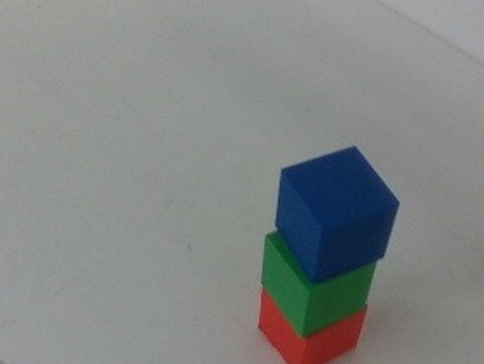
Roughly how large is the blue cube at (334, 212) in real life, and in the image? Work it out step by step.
Actual span ≈ 6.9 cm
Endpoints: (281, 233), (390, 191)
Apparent span = √((390 − 281)² + (233 − 191)²) = 117 px
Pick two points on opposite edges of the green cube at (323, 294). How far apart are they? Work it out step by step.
Actual span ≈ 6.7 cm
Endpoints: (261, 275), (361, 306)
Apparent span = √((361 − 261)² + (306 − 275)²) = 105 px
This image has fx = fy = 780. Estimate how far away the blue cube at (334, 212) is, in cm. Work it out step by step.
Distance = focal length × actual span / apparent span = 780 × 6.9 / 117 = 46.0 cm
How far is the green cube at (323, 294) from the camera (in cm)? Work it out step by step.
Distance = focal length × actual span / apparent span = 780 × 6.7 / 105 = 49.8 cm
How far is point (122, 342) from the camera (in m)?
0.542
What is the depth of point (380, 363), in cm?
53.9
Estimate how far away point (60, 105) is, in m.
0.686
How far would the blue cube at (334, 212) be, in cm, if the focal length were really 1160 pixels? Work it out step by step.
Distance = focal length × actual span / apparent span = 1160 × 6.9 / 117 = 68.4 cm
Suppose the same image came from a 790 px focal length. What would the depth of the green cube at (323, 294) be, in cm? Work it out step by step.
Distance = focal length × actual span / apparent span = 790 × 6.7 / 105 = 50.4 cm
